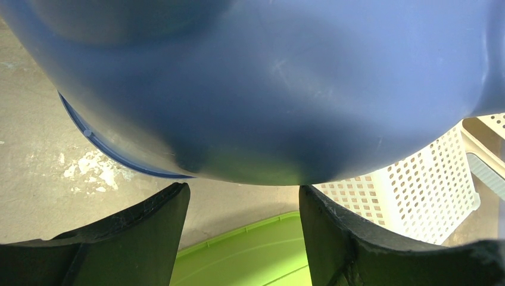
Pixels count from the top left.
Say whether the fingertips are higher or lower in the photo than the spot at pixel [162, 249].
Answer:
In the photo, the fingertips appear higher than the spot at pixel [162, 249].
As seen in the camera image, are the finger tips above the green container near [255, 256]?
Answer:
Yes.
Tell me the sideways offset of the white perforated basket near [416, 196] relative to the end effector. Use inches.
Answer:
8.6 inches to the right, approximately.
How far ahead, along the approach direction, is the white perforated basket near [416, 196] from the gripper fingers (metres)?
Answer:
Around 0.090 metres forward.
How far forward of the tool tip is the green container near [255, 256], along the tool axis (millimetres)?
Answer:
14 millimetres ahead.
